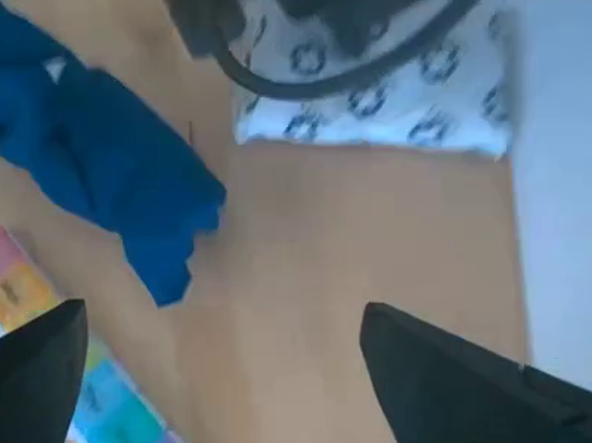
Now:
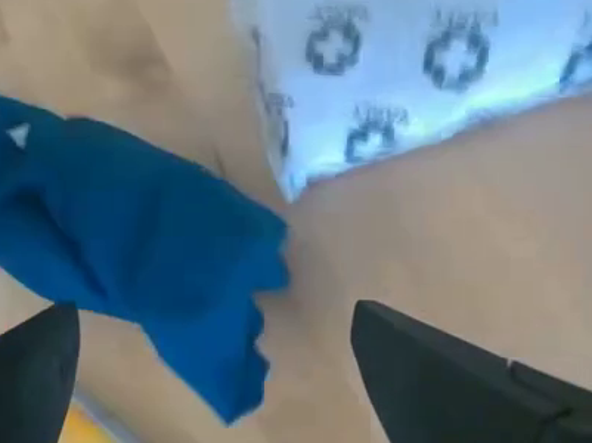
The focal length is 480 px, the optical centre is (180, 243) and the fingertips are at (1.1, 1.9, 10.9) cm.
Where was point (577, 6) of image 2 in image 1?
[431, 97]
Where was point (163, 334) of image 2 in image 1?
[132, 244]
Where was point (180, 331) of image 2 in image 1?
[143, 245]
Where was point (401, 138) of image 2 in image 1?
[319, 134]
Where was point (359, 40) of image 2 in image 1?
[324, 63]
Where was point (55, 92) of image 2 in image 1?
[79, 34]
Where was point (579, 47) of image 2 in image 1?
[423, 121]
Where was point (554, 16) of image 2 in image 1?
[419, 98]
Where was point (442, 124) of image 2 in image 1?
[343, 136]
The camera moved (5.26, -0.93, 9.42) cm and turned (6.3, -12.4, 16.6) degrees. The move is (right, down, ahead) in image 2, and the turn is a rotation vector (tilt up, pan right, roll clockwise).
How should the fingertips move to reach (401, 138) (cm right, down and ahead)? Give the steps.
Match in image 1: (319, 134)
Lens distortion: too large to triangulate
Depth ≈ 20.5 cm
Right of the camera = (x − centre x) × depth / focal length = (401 − 180) × 20.5 / 480 = 9.4 cm
Down from the camera = (y − centre y) × depth / focal length = (138 − 243) × 20.5 / 480 = -4.5 cm
Offset = (right, down, depth) − fingertips = (9.4, -4.5, 20.5) − (1.1, 1.9, 10.9) = (8.3, -6.4, 9.6) cm
Between the fingers? no
